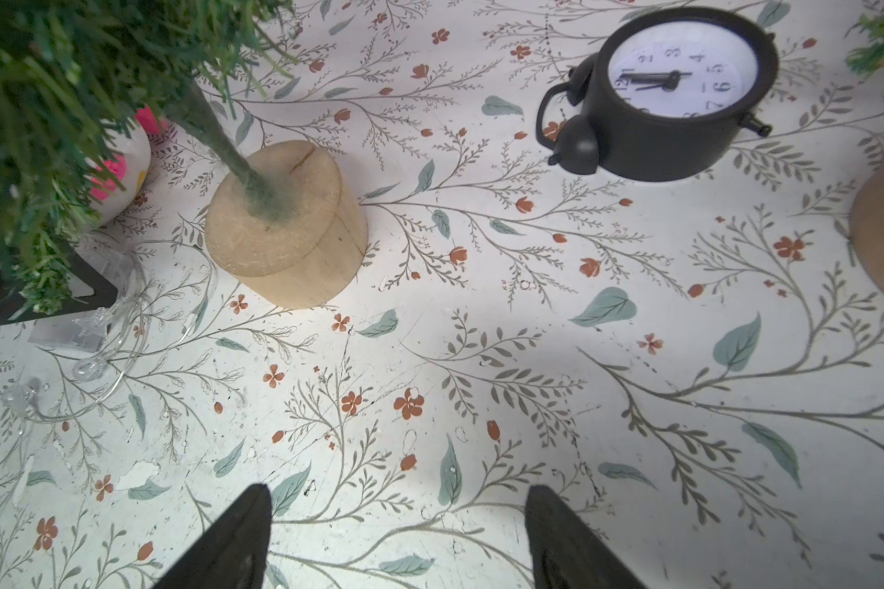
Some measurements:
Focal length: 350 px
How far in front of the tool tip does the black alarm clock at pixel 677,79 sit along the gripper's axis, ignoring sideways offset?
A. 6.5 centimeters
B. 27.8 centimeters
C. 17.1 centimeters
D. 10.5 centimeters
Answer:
C
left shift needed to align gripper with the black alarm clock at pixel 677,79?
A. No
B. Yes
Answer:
A
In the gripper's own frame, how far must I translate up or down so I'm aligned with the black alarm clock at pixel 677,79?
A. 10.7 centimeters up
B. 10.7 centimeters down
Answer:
A
